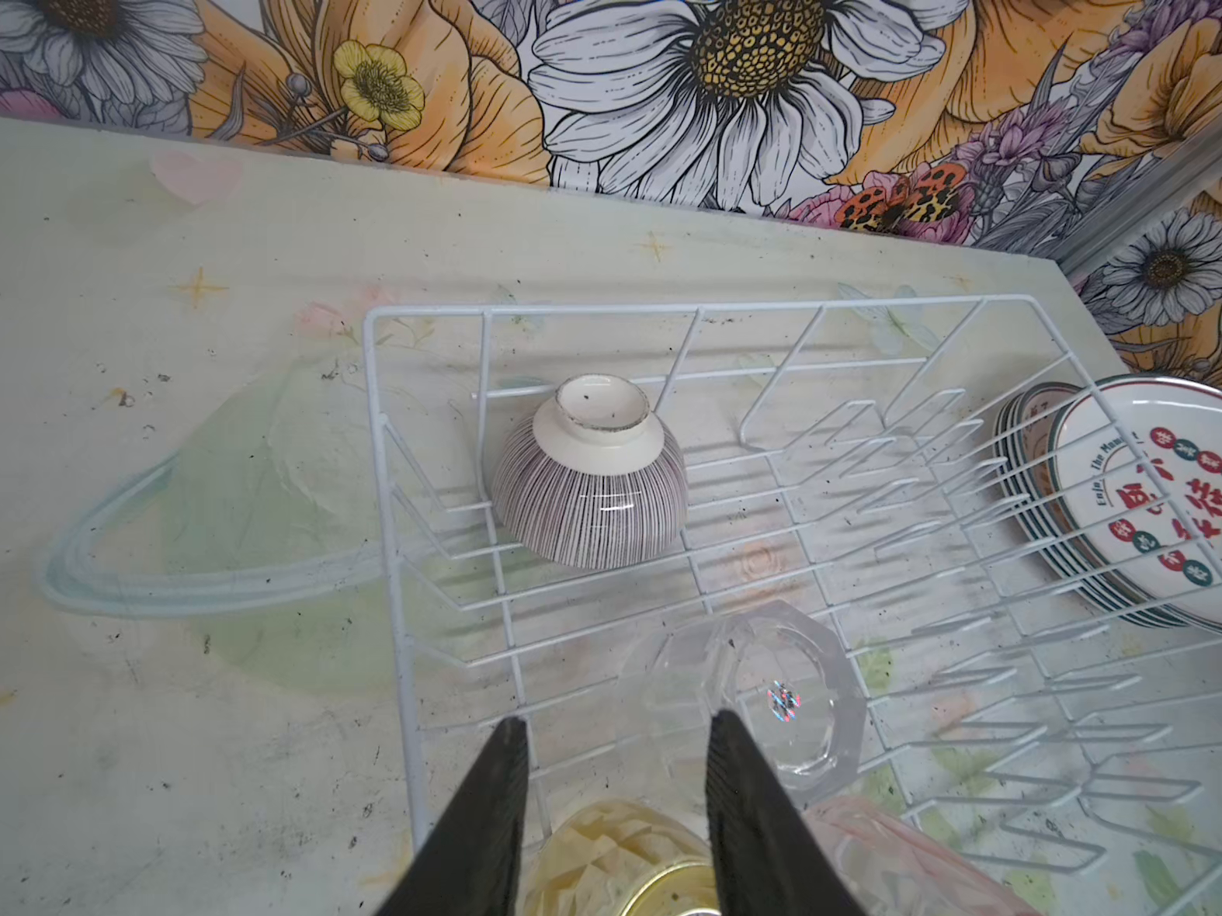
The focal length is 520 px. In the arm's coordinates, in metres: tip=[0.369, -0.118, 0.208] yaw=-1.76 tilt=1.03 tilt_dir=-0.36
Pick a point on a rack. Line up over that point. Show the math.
Rack: at (1082, 719)
Where the gripper would land: (505, 775)
Error right in the picture ≈ 0.398 m
Error up in the picture ≈ 0.029 m
Picture right, in the arm's axes = (cos(yaw), sin(yaw)) = (cos(-1.76), sin(-1.76)) = (-0.188, -0.982)
Picture up, in the arm's axes = (-sin(yaw), cos(yaw)) = (0.982, -0.188)
Move = error right · picture right + error up · picture up = 0.398 · (-0.188, -0.982) + 0.029 · (0.982, -0.188) = (-0.046, -0.396) m
Goal = tip + move = (0.369, -0.118) + (-0.046, -0.396) = (0.323, -0.514) m
Length of the move = √((-0.046)² + (-0.396)²) = 0.399 m
Lined up before moving (within 0.02 m)? 0.399 ≥ 0.02, so no
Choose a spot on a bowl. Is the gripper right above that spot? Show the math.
Bowl: at (590, 473)
Where the gripper would land: (505, 775)
Error right in the picture ≈ 0.021 m
Error up in the picture ≈ 0.117 m
Picture right, in the arm's axes = (cos(yaw), sin(yaw)) = (cos(-1.76), sin(-1.76)) = (-0.188, -0.982)
Picture up, in the arm's axes = (-sin(yaw), cos(yaw)) = (0.982, -0.188)
Move = error right · picture right + error up · picture up = 0.021 · (-0.188, -0.982) + 0.117 · (0.982, -0.188) = (0.111, -0.043) m
Goal = tip + move = (0.369, -0.118) + (0.111, -0.043) = (0.480, -0.161) m
Length of the move = √(0.111² + (-0.043)²) = 0.119 m
Lined up (within 0.02 m)? 0.119 ≥ 0.02, so no
